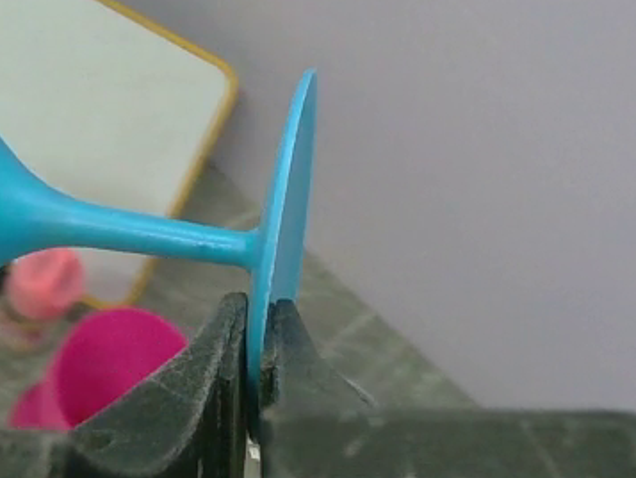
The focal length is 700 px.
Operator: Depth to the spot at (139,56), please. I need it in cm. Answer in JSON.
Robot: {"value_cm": 50.9}
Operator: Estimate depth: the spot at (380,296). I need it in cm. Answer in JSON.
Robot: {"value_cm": 68.2}
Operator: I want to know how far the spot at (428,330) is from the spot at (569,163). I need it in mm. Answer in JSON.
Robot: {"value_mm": 251}
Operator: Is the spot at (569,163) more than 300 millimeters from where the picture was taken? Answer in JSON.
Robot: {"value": true}
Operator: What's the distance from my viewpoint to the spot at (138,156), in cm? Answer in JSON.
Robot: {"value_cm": 52.2}
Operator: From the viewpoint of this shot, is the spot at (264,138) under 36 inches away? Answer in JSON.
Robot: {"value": true}
